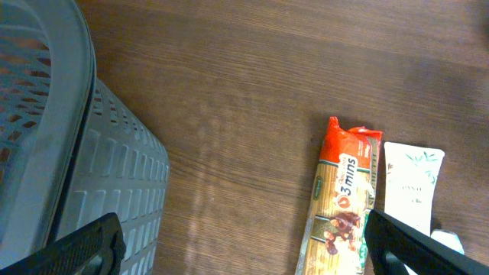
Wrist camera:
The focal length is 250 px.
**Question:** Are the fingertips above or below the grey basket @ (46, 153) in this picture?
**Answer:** Below.

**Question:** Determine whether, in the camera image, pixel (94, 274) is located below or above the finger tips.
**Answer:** Below.

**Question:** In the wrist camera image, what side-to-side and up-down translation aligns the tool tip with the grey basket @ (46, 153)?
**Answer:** 9.2 cm left and 1.6 cm up.

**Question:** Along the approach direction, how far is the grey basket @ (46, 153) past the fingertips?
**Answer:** 2.8 cm.

